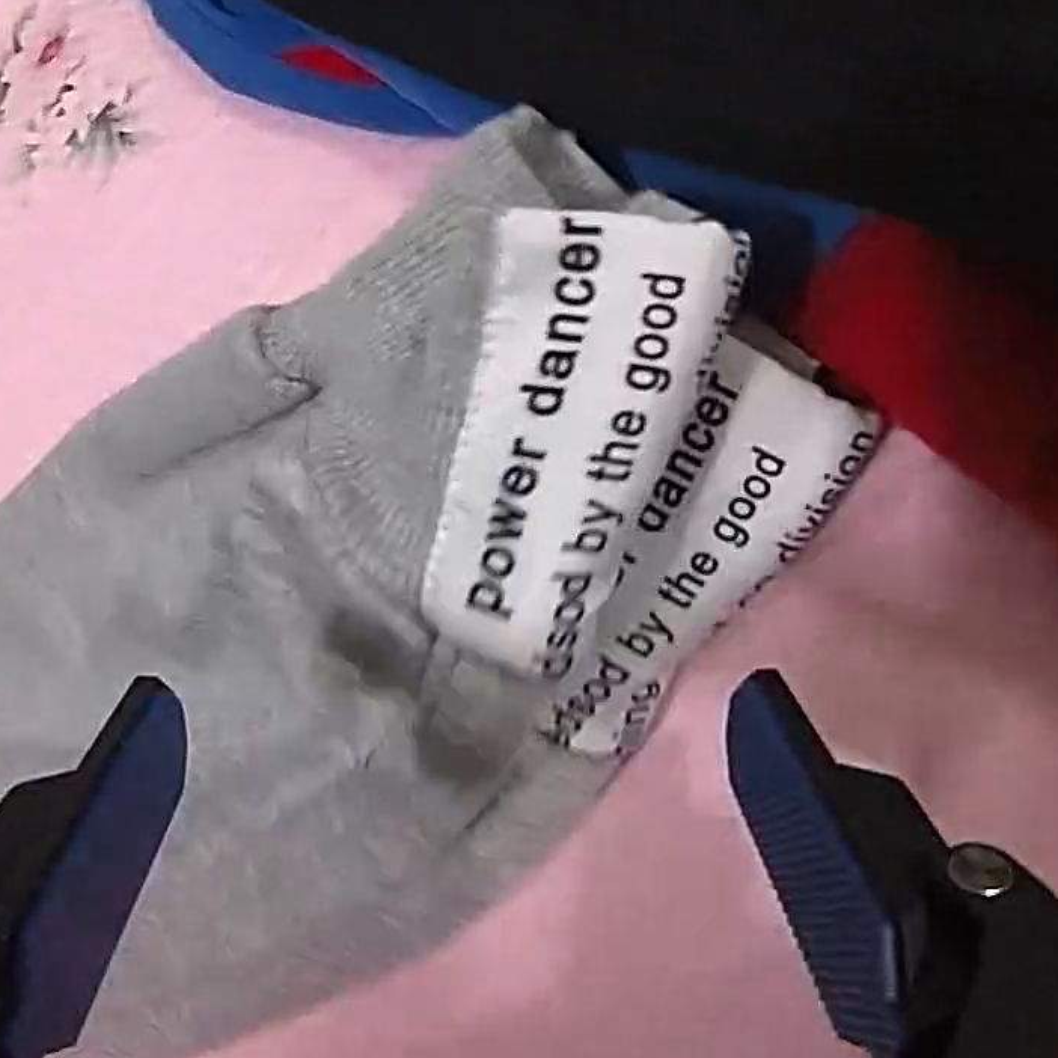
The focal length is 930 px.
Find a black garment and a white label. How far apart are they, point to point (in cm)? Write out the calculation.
Black garment: at (871, 6), depth ~ 11.8 cm
White label: at (605, 320), depth ~ 12.5 cm
Difference in the image plane ~ 6.4 cm
Depth difference = 12.5 - 11.8 = 0.7 cm
Straight-line distance = sqrt(difference in the image plane**2 + depth difference**2) = sqrt(6.4**2 + 0.7**2) = 6.4 cm
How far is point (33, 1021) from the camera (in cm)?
6.0
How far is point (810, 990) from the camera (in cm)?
11.1
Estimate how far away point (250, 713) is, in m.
0.185
